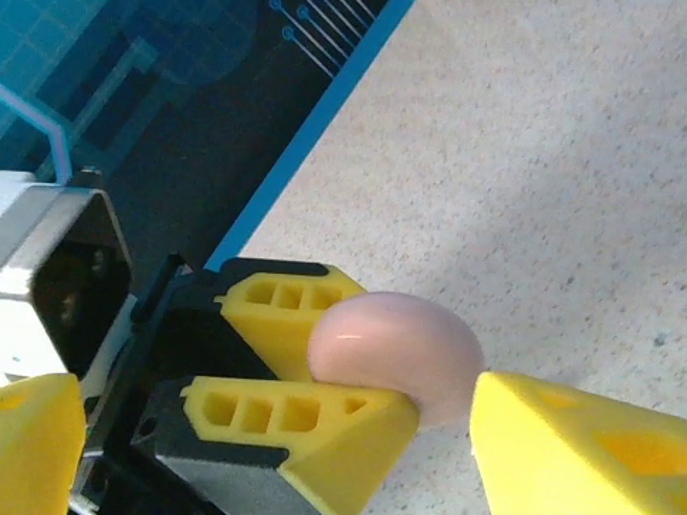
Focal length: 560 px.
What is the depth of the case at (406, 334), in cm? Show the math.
Real size ≈ 2.6 cm
Edge pixels: (384, 388), (422, 298)
Size in the image = √((422 − 384)² + (388 − 298)²) = 98 px
Distance = focal length × real size / size in the image = 560 × 2.6 / 98 = 14.9 cm
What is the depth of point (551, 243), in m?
0.383
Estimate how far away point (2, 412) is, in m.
0.076
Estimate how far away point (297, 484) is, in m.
0.139
